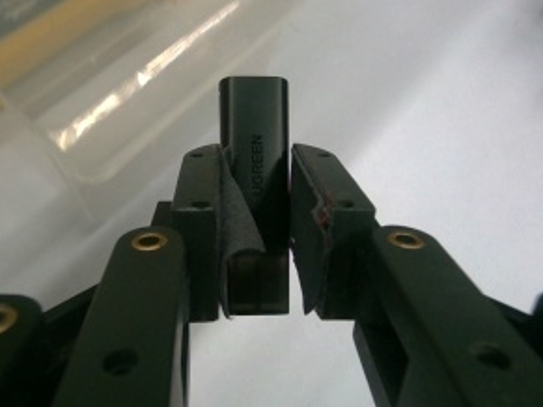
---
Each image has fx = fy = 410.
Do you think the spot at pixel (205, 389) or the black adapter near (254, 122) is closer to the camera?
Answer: The black adapter near (254, 122).
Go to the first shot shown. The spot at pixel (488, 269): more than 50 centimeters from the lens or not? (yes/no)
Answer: No.
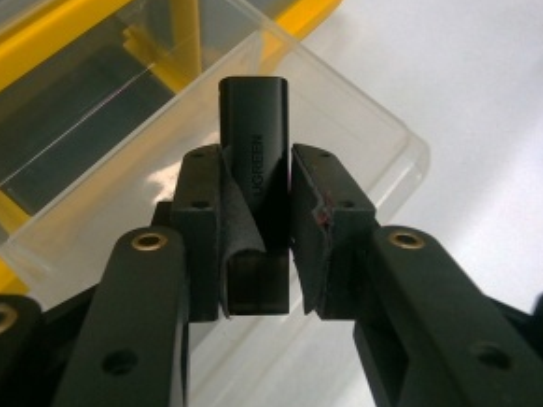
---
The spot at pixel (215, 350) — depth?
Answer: 20.0 centimeters.
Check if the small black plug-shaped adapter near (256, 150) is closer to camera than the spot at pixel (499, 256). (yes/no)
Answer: Yes.
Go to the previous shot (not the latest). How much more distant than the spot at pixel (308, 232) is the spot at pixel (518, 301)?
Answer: 12.0 centimeters.
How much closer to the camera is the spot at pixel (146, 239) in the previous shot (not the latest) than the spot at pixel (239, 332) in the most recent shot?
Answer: 12.7 centimeters.
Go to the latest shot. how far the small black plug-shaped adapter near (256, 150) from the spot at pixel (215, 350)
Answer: 13.2 centimeters.
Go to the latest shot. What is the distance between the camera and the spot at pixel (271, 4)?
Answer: 24.2 centimeters.
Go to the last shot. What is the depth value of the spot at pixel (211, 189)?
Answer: 8.9 centimeters.
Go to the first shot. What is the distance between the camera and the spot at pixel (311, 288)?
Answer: 9.5 centimeters.
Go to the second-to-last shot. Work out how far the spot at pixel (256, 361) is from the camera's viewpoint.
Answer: 17.8 centimeters.
